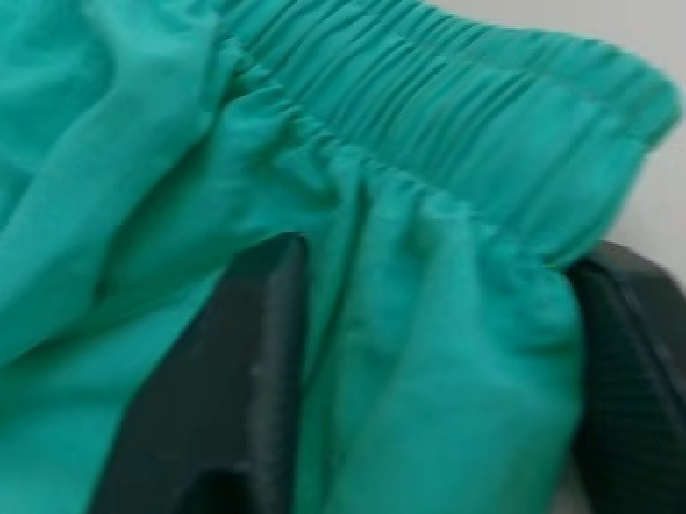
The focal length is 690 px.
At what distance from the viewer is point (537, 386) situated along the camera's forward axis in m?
0.07

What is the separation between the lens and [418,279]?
0.274 feet

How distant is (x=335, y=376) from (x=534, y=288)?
2.7 centimetres

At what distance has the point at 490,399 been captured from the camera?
7.1cm

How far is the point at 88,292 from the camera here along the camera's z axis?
9.3 centimetres

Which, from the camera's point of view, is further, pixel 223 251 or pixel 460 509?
pixel 223 251

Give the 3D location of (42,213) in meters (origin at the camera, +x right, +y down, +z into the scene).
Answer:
(-0.038, -0.006, 0.087)

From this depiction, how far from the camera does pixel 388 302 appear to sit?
0.08m

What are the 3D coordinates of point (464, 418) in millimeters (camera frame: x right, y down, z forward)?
(12, 16, 71)

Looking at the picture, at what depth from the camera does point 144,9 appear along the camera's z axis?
0.315 ft

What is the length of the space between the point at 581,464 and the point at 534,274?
0.070 ft

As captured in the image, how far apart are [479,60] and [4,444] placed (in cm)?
8.3

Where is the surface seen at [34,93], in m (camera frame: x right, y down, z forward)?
(-0.043, -0.023, 0.095)

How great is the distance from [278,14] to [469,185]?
0.124 feet

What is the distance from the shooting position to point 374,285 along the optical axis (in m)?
0.08

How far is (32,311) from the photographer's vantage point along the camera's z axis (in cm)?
9.0

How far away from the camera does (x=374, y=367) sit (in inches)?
3.22

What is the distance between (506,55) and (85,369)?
0.07 m

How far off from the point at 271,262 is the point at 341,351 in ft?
0.05
